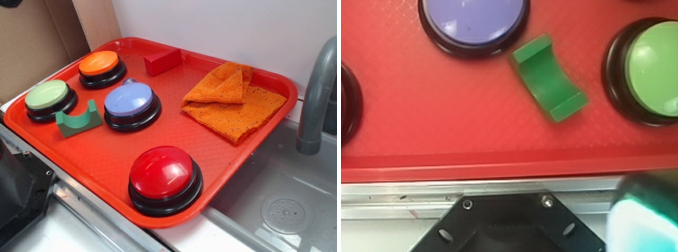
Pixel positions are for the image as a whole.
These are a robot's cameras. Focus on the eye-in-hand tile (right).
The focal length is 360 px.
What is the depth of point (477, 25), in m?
0.259
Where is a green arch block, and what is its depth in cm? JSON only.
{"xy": [549, 78], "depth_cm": 28.1}
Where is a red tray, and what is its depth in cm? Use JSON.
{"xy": [463, 153], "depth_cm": 28.5}
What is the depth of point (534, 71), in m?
0.277
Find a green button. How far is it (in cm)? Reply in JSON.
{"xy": [669, 67], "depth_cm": 25.7}
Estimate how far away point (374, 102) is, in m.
0.285
